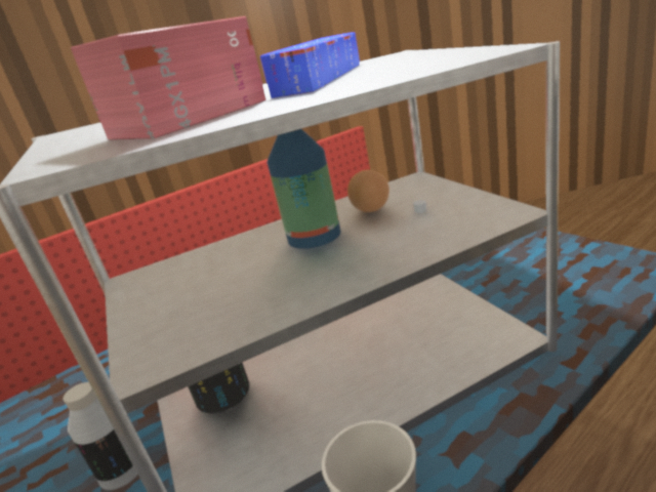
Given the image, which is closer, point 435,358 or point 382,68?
point 382,68

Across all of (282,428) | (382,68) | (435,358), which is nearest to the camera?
(382,68)

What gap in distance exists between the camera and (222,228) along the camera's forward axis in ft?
3.57

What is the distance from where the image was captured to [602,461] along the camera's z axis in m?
1.42

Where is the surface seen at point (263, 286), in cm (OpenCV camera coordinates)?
(-6.8, 4.4, 51.6)

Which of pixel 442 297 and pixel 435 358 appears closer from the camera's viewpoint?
pixel 435 358

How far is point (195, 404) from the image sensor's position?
633 mm

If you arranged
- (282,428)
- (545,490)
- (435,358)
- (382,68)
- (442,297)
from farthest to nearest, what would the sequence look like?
(545,490) → (442,297) → (435,358) → (282,428) → (382,68)

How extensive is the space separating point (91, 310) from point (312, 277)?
640mm

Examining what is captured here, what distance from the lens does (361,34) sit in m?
2.71

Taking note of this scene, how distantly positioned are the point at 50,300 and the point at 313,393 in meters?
0.36

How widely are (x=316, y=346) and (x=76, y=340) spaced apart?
39.5 cm

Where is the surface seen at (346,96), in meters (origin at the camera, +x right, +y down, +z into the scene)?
(0.016, -0.122, 0.390)

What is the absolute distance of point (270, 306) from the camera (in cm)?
47.5

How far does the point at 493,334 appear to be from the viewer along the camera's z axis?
2.119 ft

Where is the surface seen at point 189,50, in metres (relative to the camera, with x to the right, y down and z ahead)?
(-0.111, -0.157, 0.391)

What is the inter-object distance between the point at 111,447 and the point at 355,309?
32.7cm

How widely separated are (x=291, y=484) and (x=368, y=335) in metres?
0.25

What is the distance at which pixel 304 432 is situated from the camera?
1.844ft

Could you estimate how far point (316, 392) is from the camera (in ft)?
2.03

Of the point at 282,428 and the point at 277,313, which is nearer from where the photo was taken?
the point at 277,313

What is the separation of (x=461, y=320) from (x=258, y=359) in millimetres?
304

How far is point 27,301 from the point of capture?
0.89m
